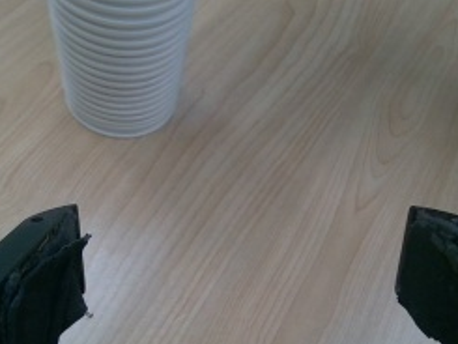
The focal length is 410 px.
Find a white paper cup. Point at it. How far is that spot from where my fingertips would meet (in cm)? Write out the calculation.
Where the fingertips would meet: pixel (234, 249), depth ≈ 11.4 cm
White paper cup: pixel (122, 36), depth ≈ 18.6 cm
Forward = object depth - fingertip depth = 18.6 - 11.4 = 7.2 cm
Right of the fingertips ≈ -4.5 cm
Down from the fingertips ≈ -9.3 cm
Distance = √(forward² + right² + down²) = √(7.2² + (-4.5)² + (-9.3)²) = 12.6 cm
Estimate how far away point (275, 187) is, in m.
0.25
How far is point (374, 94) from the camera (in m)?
0.31
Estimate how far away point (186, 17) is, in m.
0.20
